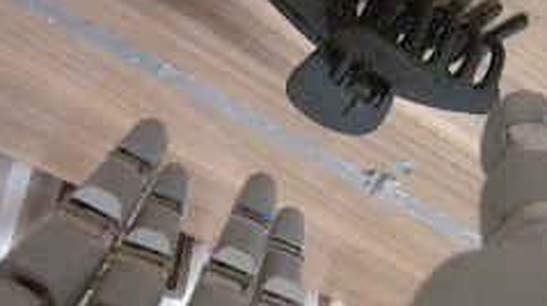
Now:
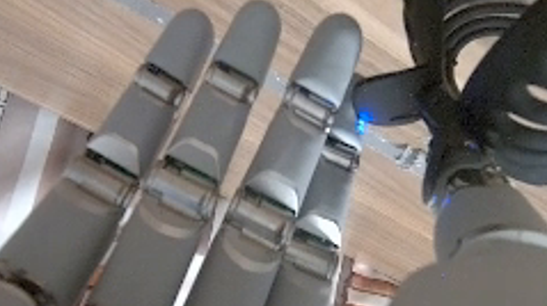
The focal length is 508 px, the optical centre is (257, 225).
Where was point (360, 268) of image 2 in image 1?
out of view
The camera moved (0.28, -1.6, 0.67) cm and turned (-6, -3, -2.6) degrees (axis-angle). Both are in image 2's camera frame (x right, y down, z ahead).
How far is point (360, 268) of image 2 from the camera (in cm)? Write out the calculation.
In image 1: out of view, so can't triangulate
Estimated depth ≈ 59.8 cm
